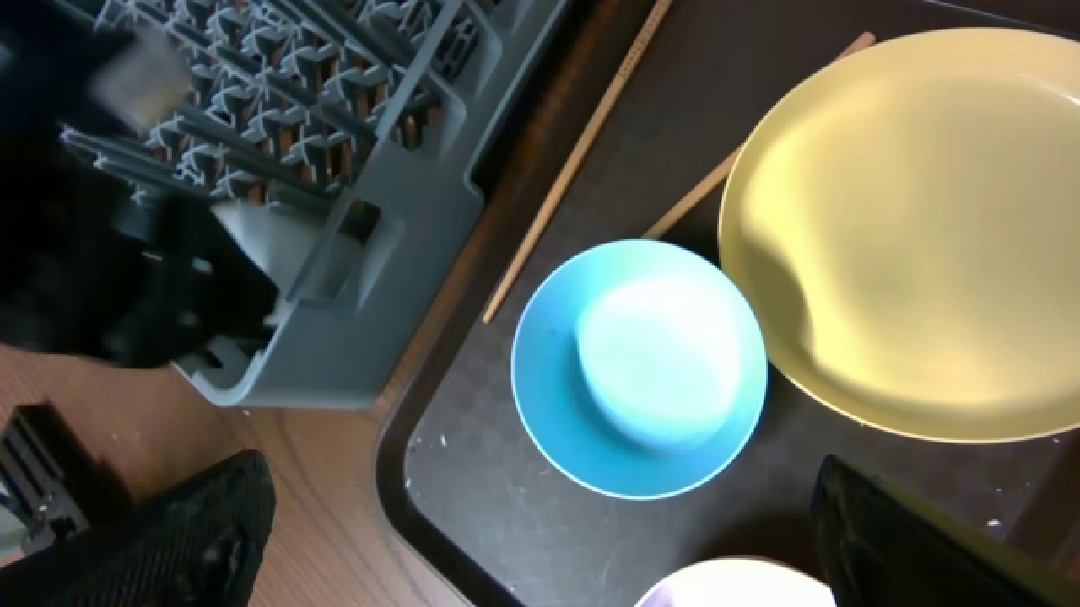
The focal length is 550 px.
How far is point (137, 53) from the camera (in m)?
0.210
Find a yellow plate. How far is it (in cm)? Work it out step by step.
Position in the image: (901, 209)
Edges: (899, 39), (899, 432)
Span in pixels = 432 - 39 = 393 px
True span ≈ 18.2 cm
Distance = focal length * true span / span in pixels = 550 * 18.2 / 393 = 25.5 cm
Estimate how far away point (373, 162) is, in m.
0.267
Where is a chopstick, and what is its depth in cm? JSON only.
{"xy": [864, 41], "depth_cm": 27.4}
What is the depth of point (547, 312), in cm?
28.5
